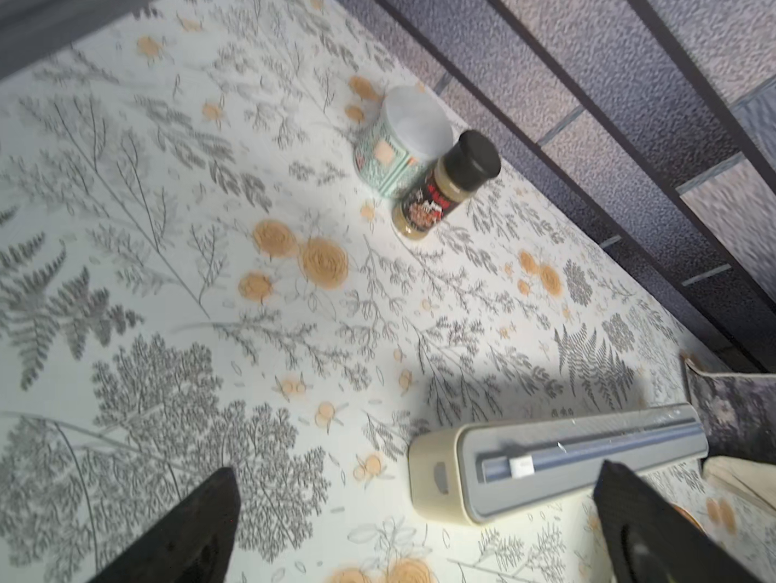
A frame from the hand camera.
Input: Along the line the hand is pointing, how far ahead of the fingertips does the small dark-lidded jar seen at (470, 162) lie? (in meters)
Output: 0.214
Input: In the gripper's own frame, where vertically is the small dark-lidded jar seen at (470, 162) compared with the gripper's line of pointing? (in meters) Positive means down.
Output: -0.032
Input: What's the lateral misalignment of the small dark-lidded jar seen at (470, 162) relative to the jaws? (in meters) Use signs: + is right.
Output: +0.040
